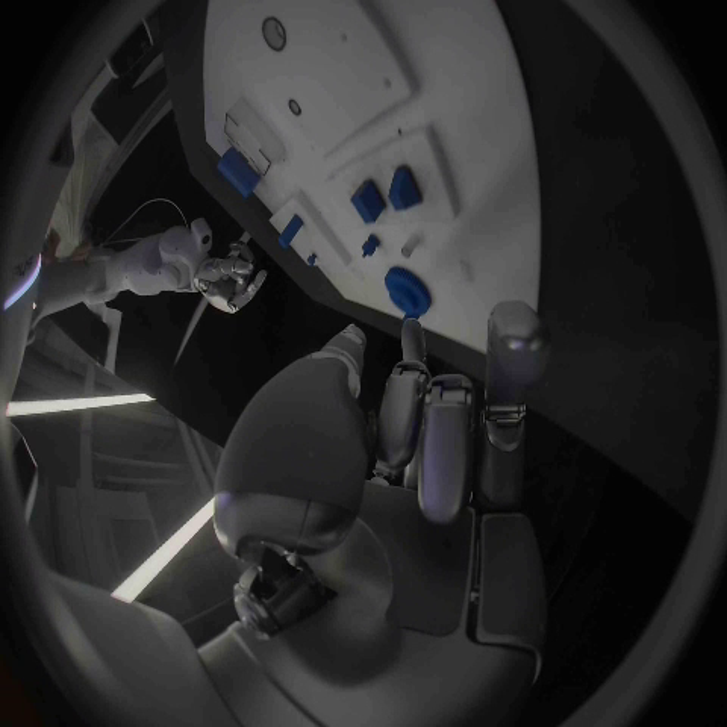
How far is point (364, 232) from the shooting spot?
208 mm

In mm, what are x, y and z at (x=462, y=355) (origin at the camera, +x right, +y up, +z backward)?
(146, 11, -292)

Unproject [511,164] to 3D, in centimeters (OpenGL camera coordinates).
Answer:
(7.3, 8.1, -6.8)

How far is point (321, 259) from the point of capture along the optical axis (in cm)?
31.2

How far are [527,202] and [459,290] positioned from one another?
10.5 cm

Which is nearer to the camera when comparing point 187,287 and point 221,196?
point 187,287

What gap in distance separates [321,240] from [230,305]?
8.80 inches

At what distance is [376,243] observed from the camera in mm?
204

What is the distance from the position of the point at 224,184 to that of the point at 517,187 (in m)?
0.566

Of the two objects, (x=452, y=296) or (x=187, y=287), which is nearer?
(x=452, y=296)

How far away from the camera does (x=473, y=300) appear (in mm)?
179

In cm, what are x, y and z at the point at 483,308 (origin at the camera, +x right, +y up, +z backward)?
(11.2, 4.3, -17.5)

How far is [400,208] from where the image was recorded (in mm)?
114

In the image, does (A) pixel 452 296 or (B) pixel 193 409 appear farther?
(B) pixel 193 409

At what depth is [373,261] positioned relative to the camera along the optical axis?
0.249 m

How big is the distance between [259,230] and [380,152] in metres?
0.531

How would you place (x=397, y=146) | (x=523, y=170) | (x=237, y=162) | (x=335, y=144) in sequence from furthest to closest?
(x=237, y=162) → (x=335, y=144) → (x=397, y=146) → (x=523, y=170)

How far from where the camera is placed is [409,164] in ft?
0.330

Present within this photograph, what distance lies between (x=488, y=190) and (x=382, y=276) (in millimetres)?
185

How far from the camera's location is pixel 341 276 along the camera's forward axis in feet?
1.203

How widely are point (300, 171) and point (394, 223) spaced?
12.0cm

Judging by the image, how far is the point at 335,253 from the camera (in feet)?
0.870

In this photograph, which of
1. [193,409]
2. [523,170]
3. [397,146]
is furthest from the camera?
[193,409]
